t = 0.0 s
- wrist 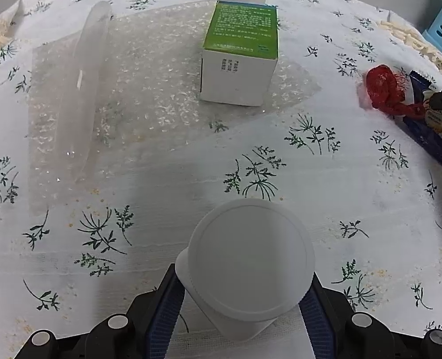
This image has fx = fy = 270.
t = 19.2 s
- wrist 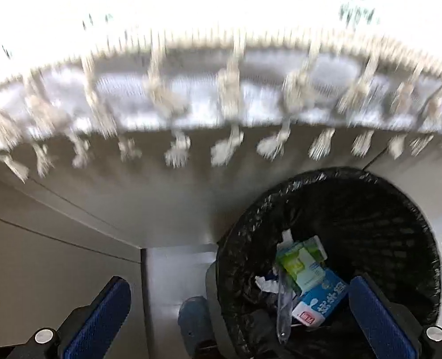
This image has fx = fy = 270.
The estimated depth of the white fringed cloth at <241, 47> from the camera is 3.8 inches.
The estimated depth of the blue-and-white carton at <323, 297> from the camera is 17.3 inches.
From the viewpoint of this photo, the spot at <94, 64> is 3.8 inches away.
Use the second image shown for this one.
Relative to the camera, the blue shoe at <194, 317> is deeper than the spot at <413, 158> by 20.5 inches.
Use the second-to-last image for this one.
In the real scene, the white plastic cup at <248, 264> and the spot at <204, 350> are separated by 3.3 inches, point to point.
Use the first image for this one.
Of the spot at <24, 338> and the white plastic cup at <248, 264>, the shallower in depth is the white plastic cup at <248, 264>.
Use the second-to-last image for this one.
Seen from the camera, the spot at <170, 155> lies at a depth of 7.0 inches.
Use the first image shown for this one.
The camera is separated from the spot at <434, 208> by 7.4 inches.
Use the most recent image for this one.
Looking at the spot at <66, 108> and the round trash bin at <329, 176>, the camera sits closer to the spot at <66, 108>.
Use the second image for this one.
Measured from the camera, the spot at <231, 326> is 9.6 inches away.
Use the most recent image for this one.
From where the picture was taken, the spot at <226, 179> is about 12.3 inches away.
